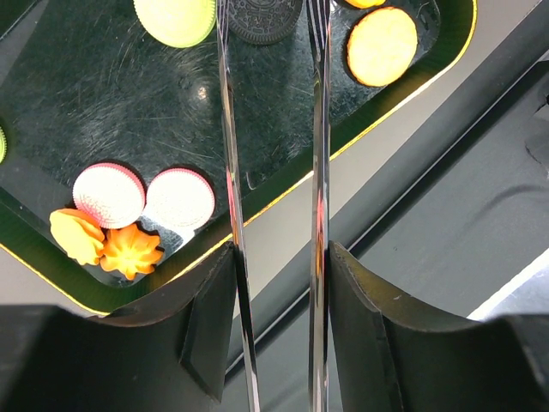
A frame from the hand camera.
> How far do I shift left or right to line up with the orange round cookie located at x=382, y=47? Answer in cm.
That's 6 cm right.
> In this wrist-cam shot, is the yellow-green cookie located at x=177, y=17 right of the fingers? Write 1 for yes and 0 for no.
0
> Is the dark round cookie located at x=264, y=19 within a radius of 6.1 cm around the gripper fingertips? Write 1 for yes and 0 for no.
0
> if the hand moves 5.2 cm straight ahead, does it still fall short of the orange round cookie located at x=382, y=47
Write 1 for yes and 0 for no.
1
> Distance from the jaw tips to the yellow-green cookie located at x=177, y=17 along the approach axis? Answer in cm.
The yellow-green cookie located at x=177, y=17: 12 cm.
